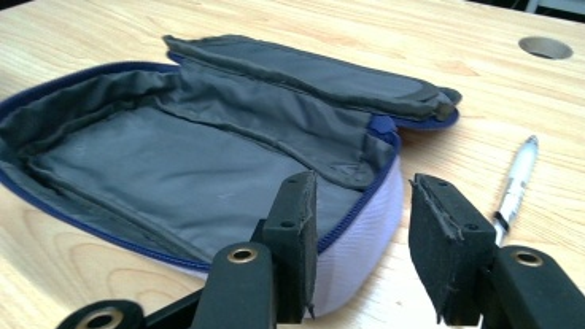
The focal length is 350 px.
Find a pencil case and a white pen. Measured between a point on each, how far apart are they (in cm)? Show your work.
Pencil case: at (153, 148), depth ≈ 21.9 cm
White pen: at (525, 159), depth ≈ 21.6 cm
Gap across the image ≈ 23.5 cm
Depth gap = 21.9 − 21.6 = 0.3 cm
Total distance = √(gap across the image² + depth gap²) = √(23.5² + 0.3²) = 23.5 cm
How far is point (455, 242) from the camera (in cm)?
7.5
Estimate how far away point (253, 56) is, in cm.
27.7
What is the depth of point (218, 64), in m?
0.235
